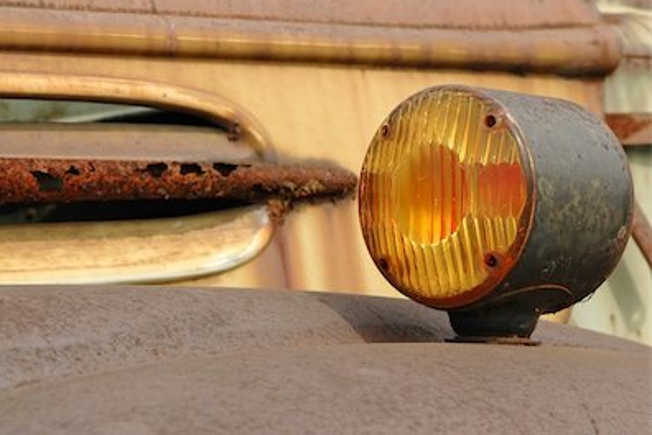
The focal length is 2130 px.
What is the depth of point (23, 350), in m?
0.92
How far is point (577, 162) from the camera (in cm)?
102.8
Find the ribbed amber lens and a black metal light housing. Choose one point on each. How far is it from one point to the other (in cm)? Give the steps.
Ribbed amber lens: at (442, 196), depth ≈ 101.0 cm
Black metal light housing: at (494, 205), depth ≈ 99.9 cm
Difference across the image ≈ 2.4 cm
Depth difference = 101.0 - 99.9 = 1.1 cm
Straight-line distance = √(difference across the image² + depth difference²) = √(2.4² + 1.1²) = 2.6 cm
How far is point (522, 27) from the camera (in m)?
1.42
